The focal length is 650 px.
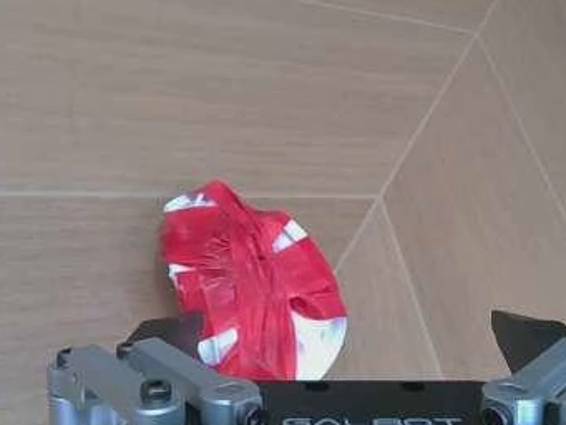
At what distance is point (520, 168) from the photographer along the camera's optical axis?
0.405 m

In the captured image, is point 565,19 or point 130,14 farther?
point 565,19

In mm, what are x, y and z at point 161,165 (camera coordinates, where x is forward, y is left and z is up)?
(295, 54, 22)

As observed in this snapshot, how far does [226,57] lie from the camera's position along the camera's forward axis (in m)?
0.343

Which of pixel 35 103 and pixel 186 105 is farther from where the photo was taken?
pixel 186 105

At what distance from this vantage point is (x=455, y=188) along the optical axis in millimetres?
371

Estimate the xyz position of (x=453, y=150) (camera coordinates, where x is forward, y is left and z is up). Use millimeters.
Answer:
(386, -104, 38)

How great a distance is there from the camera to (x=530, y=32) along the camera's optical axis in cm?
49.9

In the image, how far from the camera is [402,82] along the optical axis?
0.397m

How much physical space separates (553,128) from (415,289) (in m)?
0.202

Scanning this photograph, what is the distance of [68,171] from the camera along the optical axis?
27.3 cm

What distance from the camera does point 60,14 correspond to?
31.1 cm

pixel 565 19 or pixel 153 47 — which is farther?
pixel 565 19

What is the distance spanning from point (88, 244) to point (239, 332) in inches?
2.88

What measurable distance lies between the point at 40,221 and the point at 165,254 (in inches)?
2.13

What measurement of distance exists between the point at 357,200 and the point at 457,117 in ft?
0.370

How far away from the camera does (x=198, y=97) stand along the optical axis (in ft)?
1.059

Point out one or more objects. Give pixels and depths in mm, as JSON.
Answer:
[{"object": "crushed red-and-white can", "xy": [254, 286], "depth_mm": 244}]
